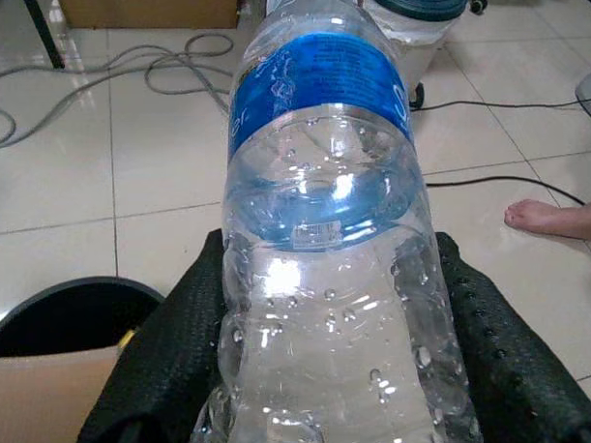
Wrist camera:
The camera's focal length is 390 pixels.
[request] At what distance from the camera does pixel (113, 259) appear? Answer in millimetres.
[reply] That's 817 millimetres.
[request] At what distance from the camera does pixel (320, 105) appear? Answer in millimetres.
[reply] That's 82 millimetres.
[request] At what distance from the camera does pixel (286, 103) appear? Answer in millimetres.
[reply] That's 84 millimetres.
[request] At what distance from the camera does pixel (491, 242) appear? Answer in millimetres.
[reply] That's 945 millimetres.
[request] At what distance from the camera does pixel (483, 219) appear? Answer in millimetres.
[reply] That's 978 millimetres.
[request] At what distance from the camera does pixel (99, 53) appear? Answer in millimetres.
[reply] That's 1103 millimetres.
